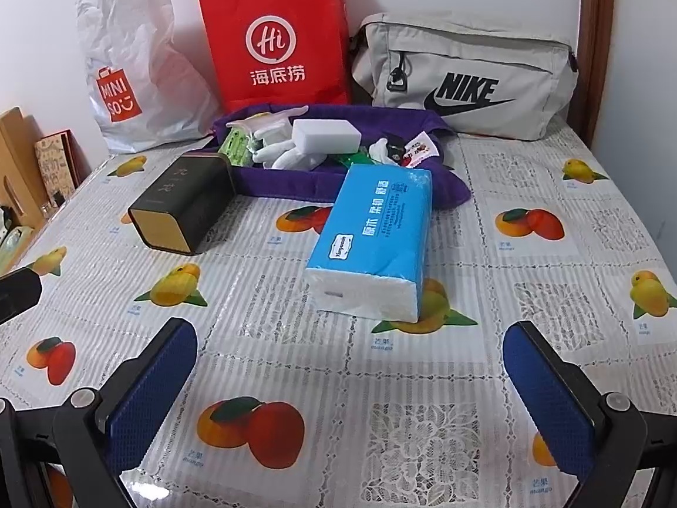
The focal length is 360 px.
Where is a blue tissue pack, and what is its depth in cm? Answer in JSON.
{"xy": [367, 259], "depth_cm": 27.7}
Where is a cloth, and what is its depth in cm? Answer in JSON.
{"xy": [318, 185], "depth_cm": 42.4}
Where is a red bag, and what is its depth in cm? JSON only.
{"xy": [276, 26], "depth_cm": 51.9}
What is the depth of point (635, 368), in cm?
21.6
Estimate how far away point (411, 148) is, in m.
0.47
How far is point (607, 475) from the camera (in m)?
0.04
